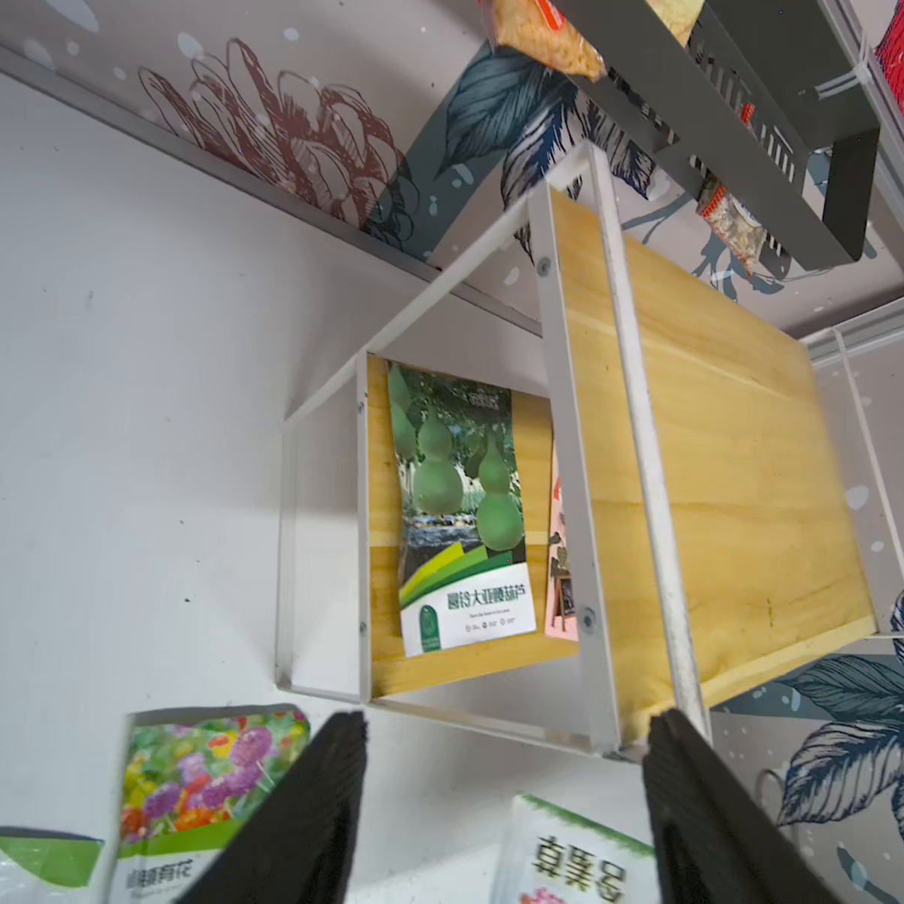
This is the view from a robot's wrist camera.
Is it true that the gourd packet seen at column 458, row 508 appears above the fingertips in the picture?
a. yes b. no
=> a
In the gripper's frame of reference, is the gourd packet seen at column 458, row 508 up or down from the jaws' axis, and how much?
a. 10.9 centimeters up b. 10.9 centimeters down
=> b
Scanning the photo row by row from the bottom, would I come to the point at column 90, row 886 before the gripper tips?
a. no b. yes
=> b
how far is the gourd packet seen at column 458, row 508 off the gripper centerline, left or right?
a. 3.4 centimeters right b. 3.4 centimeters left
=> b
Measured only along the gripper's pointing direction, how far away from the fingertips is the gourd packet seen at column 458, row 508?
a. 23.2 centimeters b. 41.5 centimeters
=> a
